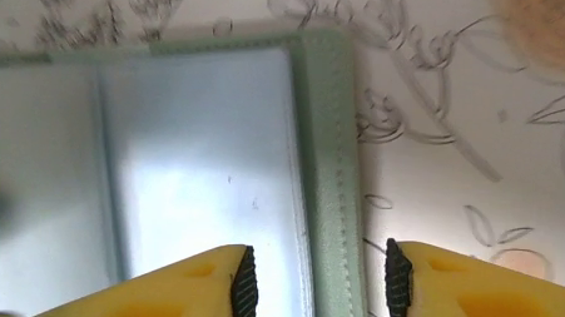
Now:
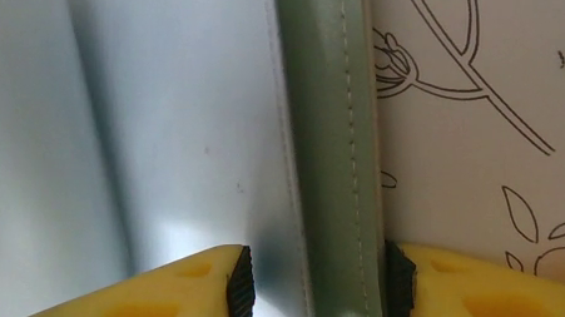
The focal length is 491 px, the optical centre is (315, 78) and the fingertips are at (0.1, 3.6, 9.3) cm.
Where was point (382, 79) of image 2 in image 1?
[381, 129]
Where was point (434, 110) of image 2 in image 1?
[417, 152]
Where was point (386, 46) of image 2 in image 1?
[383, 107]
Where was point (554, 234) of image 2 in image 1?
[502, 240]
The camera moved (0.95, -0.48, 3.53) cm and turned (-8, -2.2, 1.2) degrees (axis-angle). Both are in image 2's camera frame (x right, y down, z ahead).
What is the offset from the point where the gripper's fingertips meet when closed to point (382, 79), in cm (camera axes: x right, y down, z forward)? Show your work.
Match in image 1: (381, 129)
Lens distortion: small
Without the rotation = (381, 129) rotated by (8, 2.2, -1.2) degrees = (400, 59)
Shift in y = 59 - 79 = -20 px
Pixels from centre = 59 - 78 = -19 px
Depth = (focal length * move down - pixels from centre * move ahead) / shift = (491 * (-0.48) - (-19) * 3.53) / (-20) = (-235.68 - (-67.07)) / (-20) = -168.61 / (-20) = 8.4 cm
Right of the camera = (x - centre x) * depth / focal length = (382 - 315) * 8.4 / 491 = 1.1 cm
Down from the camera = (y - centre y) * depth / focal length = (79 - 78) * 8.4 / 491 = 0.0 cm
Offset = (right, down, depth) - fingertips = (1.1, 0.0, 8.4) - (0.1, 3.6, 9.3) = (1.0, -3.6, -0.9) cm
Would the fingertips close on that exact spot? no
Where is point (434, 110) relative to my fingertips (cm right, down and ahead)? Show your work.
Match in image 1: (417, 152)
Lens distortion: small
Without the rotation = (417, 152) rotated by (8, 2.2, -1.2) degrees = (436, 81)
Shift in y = 81 - 110 = -29 px
Pixels from centre = 81 - 78 = 3 px
Depth = (focal length * move down - pixels from centre * move ahead) / shift = (491 * (-0.48) - 3 * 3.53) / (-29) = (-235.68 - 10.59) / (-29) = -246.27 / (-29) = 8.5 cm
Right of the camera = (x - centre x) * depth / focal length = (434 - 315) * 8.5 / 491 = 2.1 cm
Down from the camera = (y - centre y) * depth / focal length = (110 - 78) * 8.5 / 491 = 0.6 cm
Offset = (right, down, depth) - fingertips = (2.1, 0.6, 8.5) - (0.1, 3.6, 9.3) = (2.0, -3.0, -0.8) cm
Would the fingertips close on that exact spot? no
